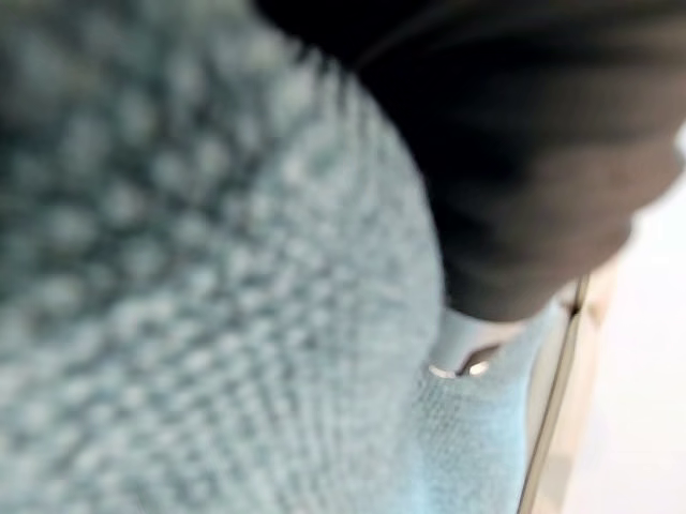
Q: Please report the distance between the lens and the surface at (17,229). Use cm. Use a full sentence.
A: In this image, the depth of the surface at (17,229) is roughly 3.5cm.
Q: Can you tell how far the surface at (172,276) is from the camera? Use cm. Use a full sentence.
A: From the viewpoint of this photo, the surface at (172,276) is 3.8cm away.
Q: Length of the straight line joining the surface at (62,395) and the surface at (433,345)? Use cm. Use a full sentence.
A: A string stretched from the surface at (62,395) to the surface at (433,345) would measure 6.7cm.
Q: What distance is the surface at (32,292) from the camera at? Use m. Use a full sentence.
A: The surface at (32,292) has a depth from the camera of 0.033m.
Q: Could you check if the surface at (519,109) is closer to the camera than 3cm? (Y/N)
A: N
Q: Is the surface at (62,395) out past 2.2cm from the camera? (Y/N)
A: Y
